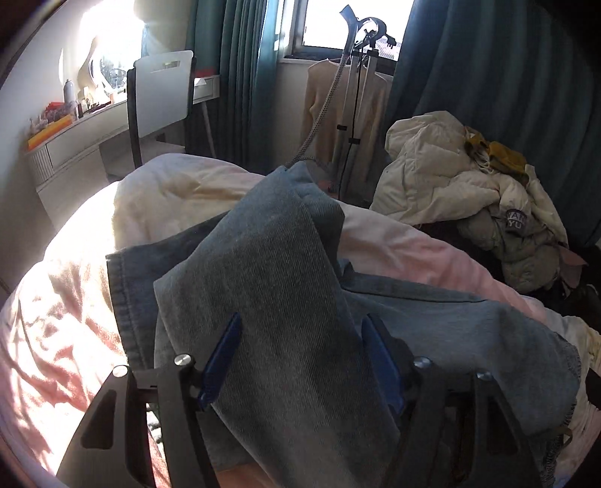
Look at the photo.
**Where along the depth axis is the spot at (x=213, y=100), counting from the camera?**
The spot at (x=213, y=100) sits about 43.9 in away.

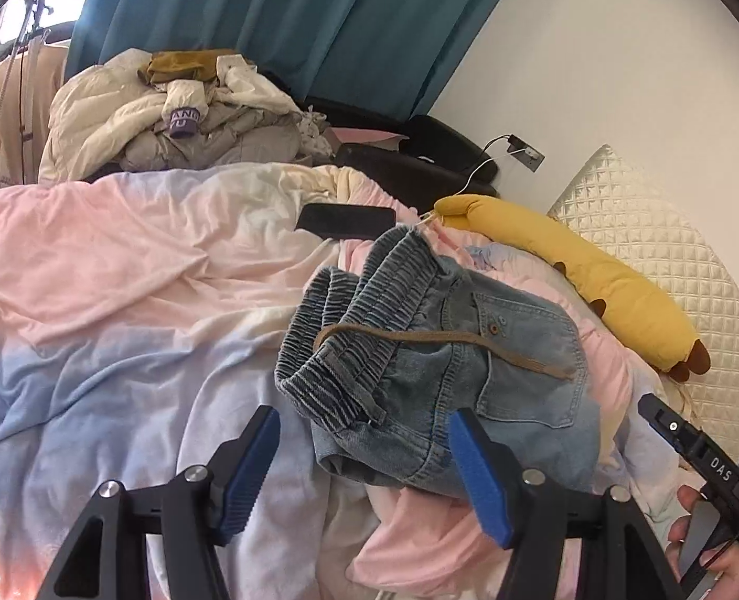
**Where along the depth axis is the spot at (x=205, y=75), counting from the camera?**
The spot at (x=205, y=75) sits about 27.0 in away.

